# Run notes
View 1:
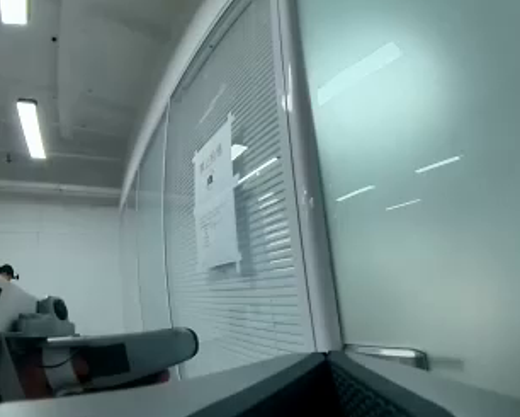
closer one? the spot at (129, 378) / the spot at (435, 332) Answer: The spot at (129, 378)
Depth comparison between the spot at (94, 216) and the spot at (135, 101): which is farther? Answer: The spot at (94, 216)
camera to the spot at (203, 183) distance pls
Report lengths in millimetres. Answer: 899 mm
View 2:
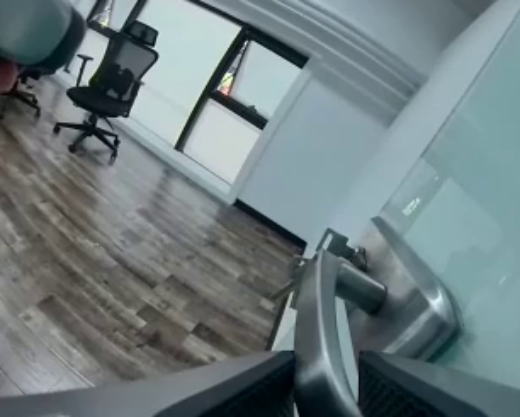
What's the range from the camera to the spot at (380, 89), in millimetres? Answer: 2077 mm
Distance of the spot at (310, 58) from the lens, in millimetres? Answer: 2242 mm
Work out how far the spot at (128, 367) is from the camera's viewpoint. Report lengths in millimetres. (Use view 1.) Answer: 155 mm
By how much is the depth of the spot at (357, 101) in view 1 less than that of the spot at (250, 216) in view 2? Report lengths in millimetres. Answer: 2262 mm
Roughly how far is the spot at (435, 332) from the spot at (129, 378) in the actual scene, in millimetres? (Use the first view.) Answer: 395 mm
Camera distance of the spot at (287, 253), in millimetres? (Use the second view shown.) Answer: 2460 mm
